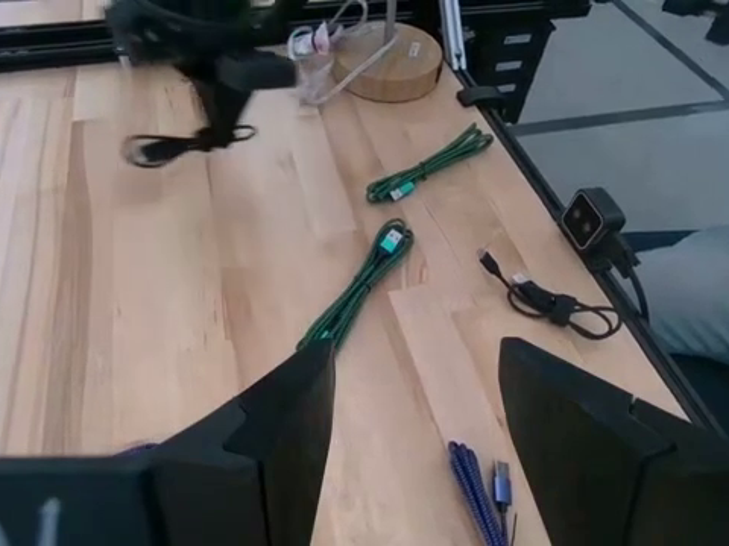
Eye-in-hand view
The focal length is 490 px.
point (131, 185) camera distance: 501 millimetres.
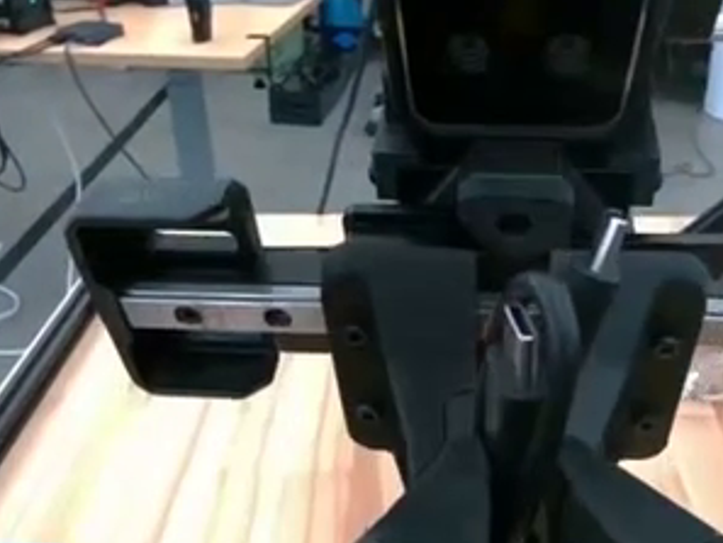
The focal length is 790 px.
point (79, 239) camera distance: 169 millimetres.
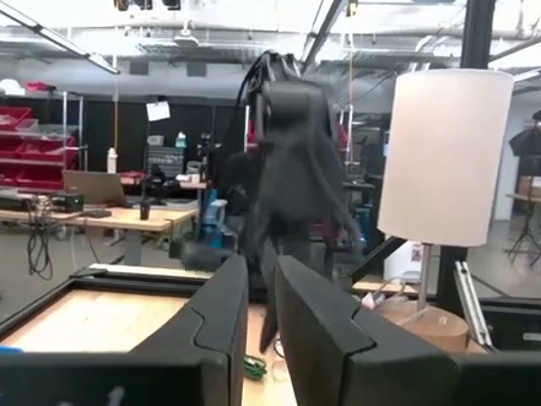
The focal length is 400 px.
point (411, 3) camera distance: 4287 millimetres.
